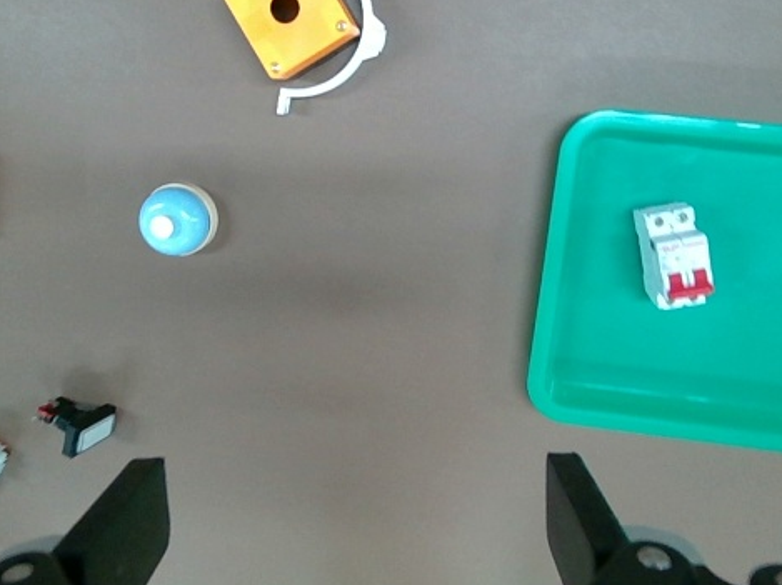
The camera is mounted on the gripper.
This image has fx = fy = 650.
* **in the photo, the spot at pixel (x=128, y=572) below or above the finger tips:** below
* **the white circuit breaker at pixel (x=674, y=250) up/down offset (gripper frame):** up 1.1cm
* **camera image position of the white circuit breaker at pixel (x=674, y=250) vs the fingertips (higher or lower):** higher
